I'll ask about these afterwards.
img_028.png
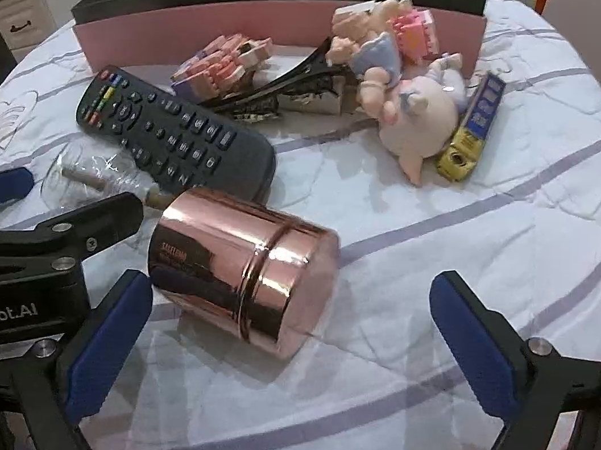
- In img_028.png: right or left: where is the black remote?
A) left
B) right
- A
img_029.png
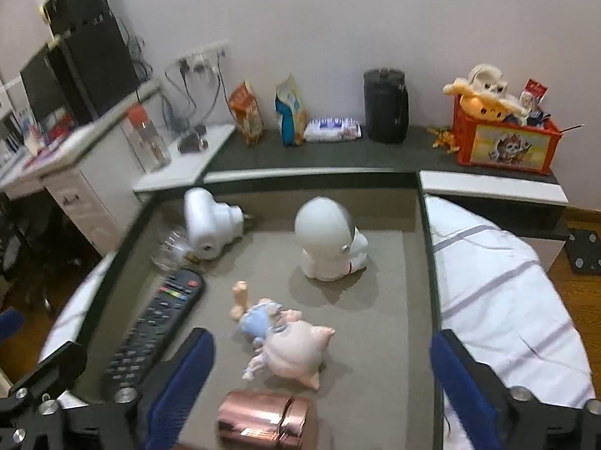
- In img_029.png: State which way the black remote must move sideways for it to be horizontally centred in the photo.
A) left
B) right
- B
